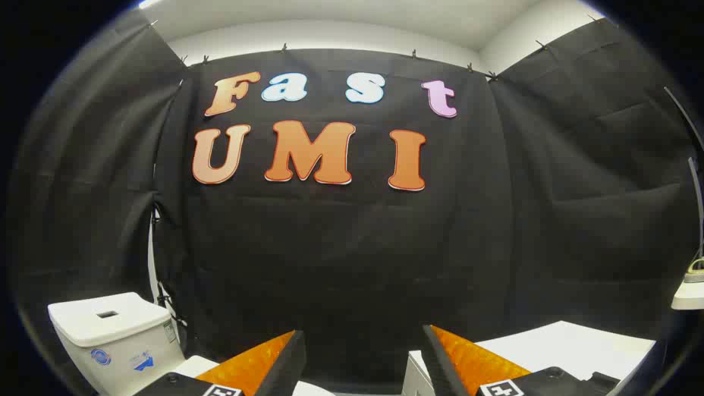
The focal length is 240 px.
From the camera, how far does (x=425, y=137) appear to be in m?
1.138

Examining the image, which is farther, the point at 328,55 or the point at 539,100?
the point at 328,55

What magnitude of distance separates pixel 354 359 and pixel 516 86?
1933 mm

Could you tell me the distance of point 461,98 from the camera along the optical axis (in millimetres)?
1168

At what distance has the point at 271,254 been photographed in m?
1.091

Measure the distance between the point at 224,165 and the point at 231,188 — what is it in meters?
0.149

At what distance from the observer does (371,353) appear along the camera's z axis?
988 millimetres

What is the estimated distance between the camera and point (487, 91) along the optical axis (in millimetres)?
1161

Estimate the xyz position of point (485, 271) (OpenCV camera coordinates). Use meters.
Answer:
(0.635, 0.384, 0.990)

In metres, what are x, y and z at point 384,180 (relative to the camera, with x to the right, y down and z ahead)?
(0.146, -0.095, 1.110)

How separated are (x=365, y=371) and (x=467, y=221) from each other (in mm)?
1043

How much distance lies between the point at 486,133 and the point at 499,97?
0.321 meters

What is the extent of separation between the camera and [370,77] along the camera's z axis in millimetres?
1204

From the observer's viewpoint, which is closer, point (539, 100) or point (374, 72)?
point (539, 100)

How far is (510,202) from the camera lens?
1.014 m

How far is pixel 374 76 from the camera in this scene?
3.951ft

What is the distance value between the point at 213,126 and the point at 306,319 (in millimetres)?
1298

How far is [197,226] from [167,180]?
398 mm

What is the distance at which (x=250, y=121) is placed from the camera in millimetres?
1176

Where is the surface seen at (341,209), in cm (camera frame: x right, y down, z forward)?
(-4.6, 5.6, 110.0)
